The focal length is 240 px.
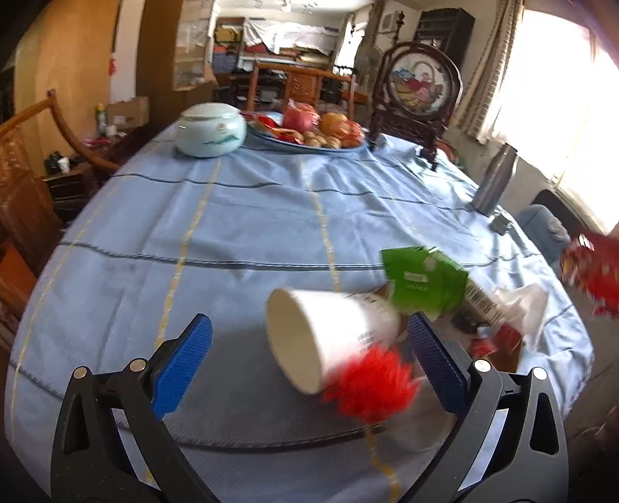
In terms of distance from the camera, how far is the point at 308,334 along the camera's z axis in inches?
5.17

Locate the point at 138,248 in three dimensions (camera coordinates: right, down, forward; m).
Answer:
(-0.186, -0.001, 0.211)

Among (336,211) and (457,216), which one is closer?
(336,211)

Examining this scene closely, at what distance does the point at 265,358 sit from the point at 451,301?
15.5cm

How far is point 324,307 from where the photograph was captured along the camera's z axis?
0.476ft

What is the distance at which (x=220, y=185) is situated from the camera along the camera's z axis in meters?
0.329

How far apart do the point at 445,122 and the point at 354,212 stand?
20.49 inches

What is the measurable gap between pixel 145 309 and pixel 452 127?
1.720 metres

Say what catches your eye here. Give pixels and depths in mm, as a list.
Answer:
- round framed embroidery [422,89]: 504 mm
- blue tablecloth [240,217]: 283 mm
- steel bottle [495,182]: 429 mm
- green packet [422,283]: 191 mm
- red pom-pom [371,387]: 124 mm
- fruit plate [310,136]: 496 mm

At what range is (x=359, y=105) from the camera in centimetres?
249.0

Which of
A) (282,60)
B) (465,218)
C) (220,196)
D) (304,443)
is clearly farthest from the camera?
(282,60)

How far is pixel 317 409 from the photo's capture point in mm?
143

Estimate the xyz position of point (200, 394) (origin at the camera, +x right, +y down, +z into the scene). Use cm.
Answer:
(-7.7, 10.3, 13.3)

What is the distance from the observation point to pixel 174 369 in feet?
0.227

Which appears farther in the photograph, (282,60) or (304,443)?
(282,60)

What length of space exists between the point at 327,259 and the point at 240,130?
0.311 metres

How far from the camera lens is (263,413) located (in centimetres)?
13.4

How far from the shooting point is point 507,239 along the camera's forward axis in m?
0.414
